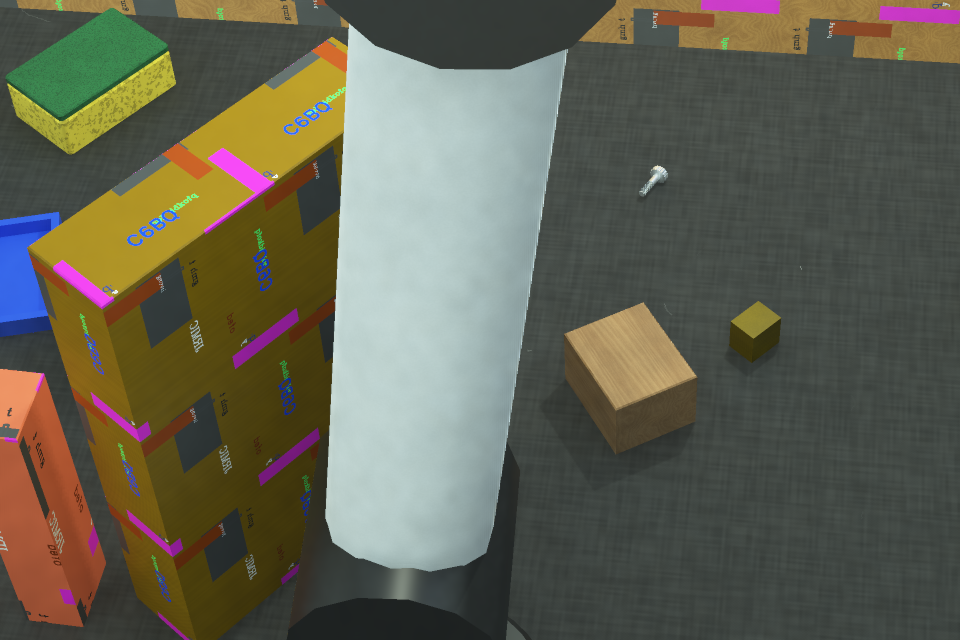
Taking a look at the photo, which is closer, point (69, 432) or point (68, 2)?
point (69, 432)

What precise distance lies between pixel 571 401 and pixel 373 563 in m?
0.359

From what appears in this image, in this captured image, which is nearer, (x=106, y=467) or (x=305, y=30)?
(x=106, y=467)

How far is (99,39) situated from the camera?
1501mm

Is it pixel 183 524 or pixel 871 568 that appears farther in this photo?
pixel 871 568

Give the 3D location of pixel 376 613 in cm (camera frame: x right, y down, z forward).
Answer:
(-4.8, 13.7, 97.0)

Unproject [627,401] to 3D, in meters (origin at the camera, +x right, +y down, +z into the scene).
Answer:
(0.089, 0.049, 1.250)

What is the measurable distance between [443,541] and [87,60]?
2.157ft

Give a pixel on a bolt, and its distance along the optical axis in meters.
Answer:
(656, 177), 1.424 meters

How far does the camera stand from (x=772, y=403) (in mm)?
1300

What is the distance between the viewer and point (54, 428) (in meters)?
1.135

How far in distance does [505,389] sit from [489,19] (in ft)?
0.808

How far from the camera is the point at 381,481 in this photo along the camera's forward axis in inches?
36.39

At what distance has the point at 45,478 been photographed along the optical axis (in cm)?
112.9

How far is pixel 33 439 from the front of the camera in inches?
43.50

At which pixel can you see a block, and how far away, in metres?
[755,331], 1.308 metres

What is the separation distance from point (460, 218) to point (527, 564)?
1.571 feet

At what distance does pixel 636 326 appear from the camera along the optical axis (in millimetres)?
1288

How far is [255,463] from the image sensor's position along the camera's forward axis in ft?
3.736
